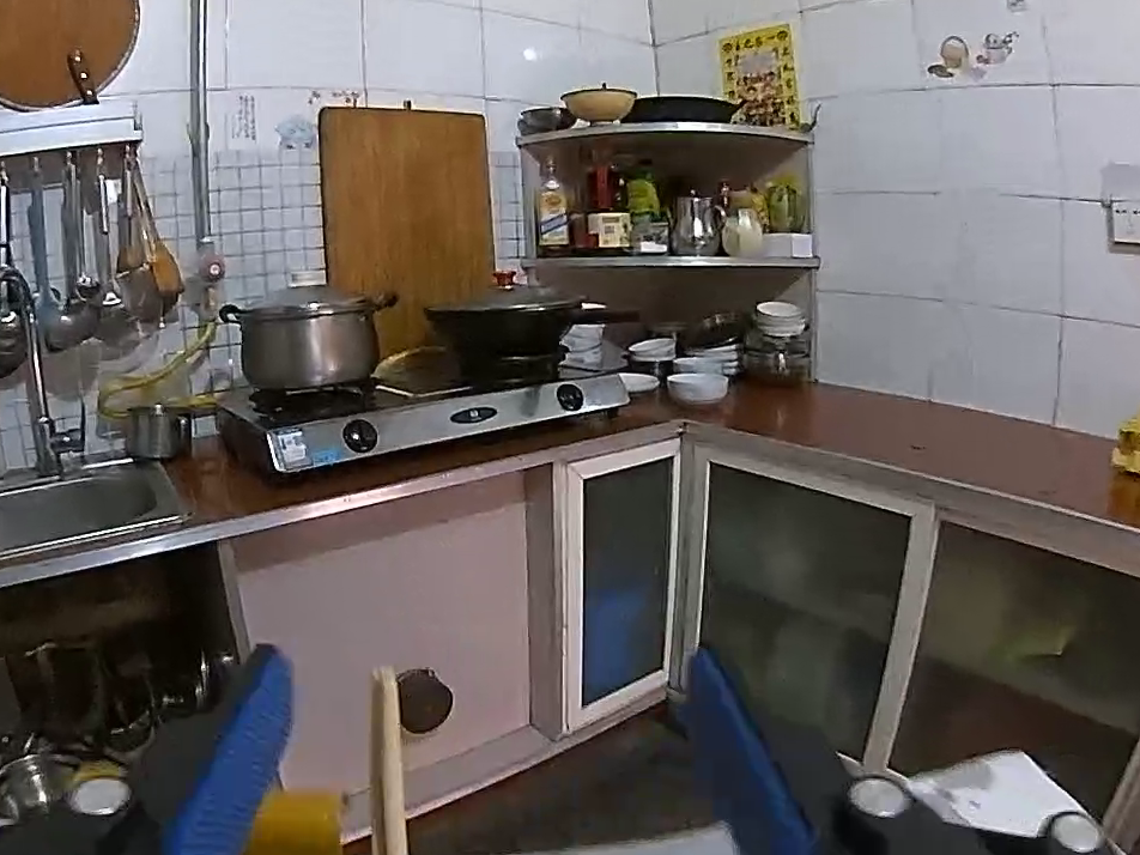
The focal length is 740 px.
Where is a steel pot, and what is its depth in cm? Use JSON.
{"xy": [310, 341], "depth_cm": 118.1}
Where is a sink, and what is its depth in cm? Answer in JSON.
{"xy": [29, 515], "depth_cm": 102.7}
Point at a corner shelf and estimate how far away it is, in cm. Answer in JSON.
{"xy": [675, 261], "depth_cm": 161.9}
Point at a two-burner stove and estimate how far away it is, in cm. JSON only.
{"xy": [424, 413], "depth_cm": 119.4}
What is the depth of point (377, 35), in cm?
150.9
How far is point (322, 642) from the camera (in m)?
1.134
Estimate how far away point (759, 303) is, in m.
1.843
